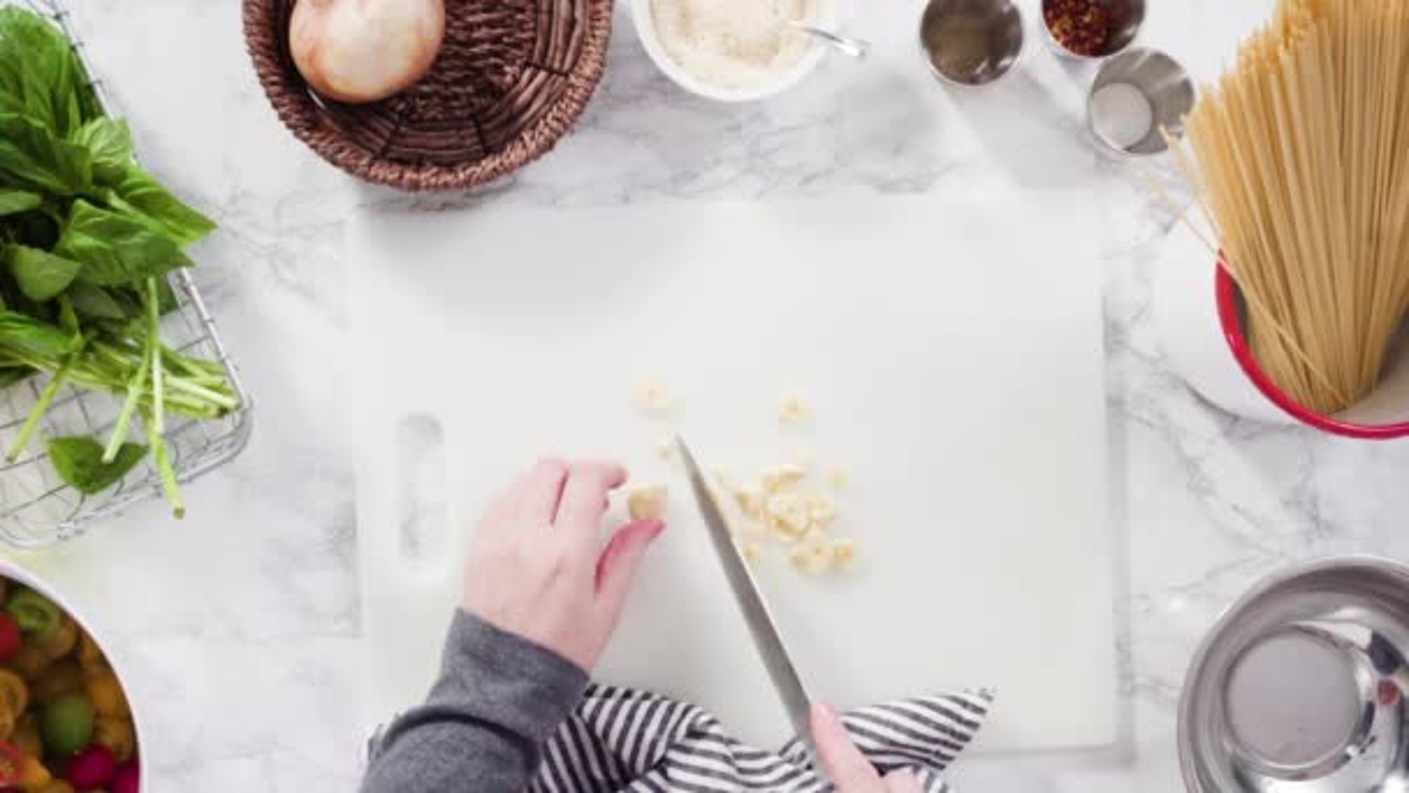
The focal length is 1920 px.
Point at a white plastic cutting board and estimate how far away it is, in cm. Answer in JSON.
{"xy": [745, 335], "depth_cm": 103.3}
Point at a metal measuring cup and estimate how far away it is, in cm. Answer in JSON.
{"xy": [1139, 103], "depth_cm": 104.6}
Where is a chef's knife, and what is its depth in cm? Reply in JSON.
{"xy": [752, 604], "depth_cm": 99.3}
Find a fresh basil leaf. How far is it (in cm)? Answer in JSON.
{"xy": [117, 246], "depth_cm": 93.0}
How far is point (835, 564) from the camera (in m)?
1.031
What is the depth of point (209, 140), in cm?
103.4
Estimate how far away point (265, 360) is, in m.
1.039
